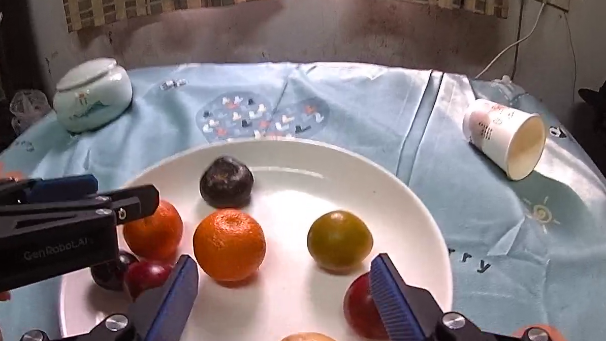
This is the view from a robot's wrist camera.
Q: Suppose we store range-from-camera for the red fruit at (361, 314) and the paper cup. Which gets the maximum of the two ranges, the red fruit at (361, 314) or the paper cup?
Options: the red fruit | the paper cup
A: the paper cup
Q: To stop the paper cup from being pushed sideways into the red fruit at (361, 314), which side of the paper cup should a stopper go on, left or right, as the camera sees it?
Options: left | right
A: left
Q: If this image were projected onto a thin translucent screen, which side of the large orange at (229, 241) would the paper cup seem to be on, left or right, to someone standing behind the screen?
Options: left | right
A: left
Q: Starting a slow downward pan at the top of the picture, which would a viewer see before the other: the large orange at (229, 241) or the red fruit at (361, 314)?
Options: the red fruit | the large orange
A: the large orange
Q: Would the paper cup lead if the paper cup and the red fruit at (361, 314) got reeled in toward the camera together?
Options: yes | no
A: no
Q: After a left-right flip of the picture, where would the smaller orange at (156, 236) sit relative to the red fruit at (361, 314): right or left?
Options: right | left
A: right
